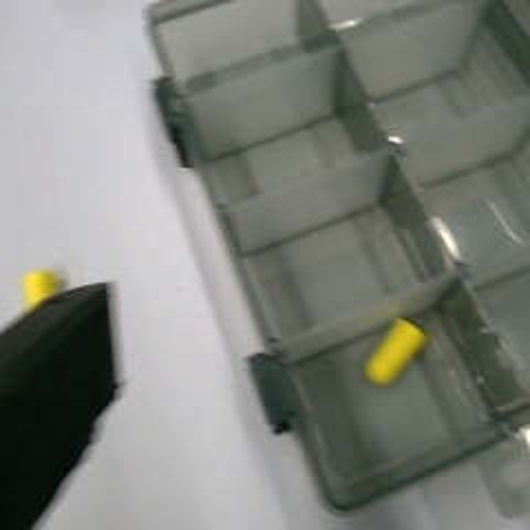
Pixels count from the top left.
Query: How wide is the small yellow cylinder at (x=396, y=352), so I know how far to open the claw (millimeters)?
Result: Somewhere near 12 millimeters.
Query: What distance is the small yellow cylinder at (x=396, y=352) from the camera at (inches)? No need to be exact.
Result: The small yellow cylinder at (x=396, y=352) sits about 7 inches away.
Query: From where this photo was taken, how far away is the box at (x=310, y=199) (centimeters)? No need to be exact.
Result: The depth is 17 centimeters.
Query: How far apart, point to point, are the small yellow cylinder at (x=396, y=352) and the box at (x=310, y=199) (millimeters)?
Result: Estimated: 62 millimeters.
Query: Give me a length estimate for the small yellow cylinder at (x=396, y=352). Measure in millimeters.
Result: Probably 24 millimeters.
